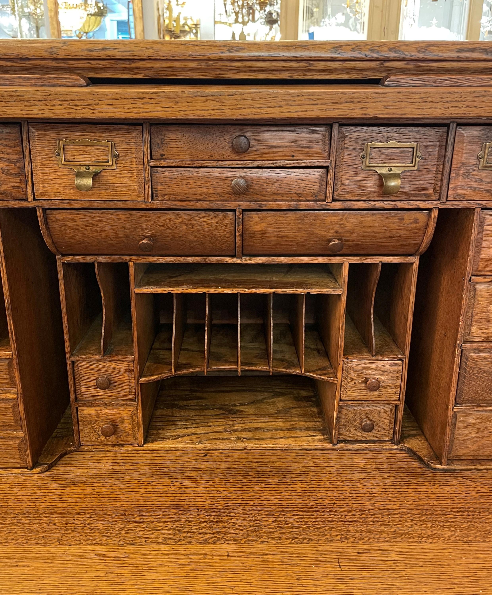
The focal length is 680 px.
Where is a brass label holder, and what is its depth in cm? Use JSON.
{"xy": [87, 166], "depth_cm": 94.6}
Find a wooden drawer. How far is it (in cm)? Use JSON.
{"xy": [143, 228], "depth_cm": 98.4}
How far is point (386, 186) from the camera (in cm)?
95.5
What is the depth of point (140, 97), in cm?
89.1
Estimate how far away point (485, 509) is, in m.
1.01
